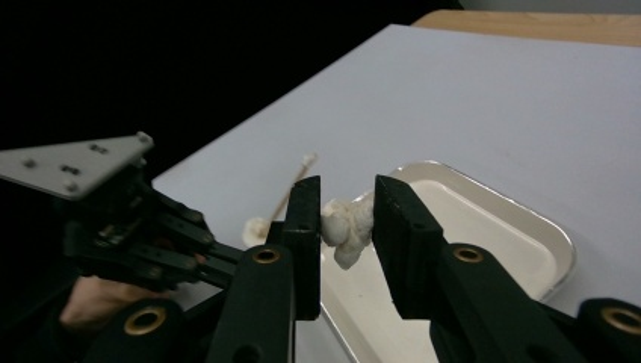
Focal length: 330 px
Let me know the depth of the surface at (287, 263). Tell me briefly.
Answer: Depth: 6.7 cm.
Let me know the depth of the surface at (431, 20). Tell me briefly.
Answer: Depth: 57.5 cm.
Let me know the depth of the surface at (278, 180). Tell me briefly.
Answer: Depth: 39.6 cm.
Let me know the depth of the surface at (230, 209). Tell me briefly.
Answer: Depth: 39.5 cm.
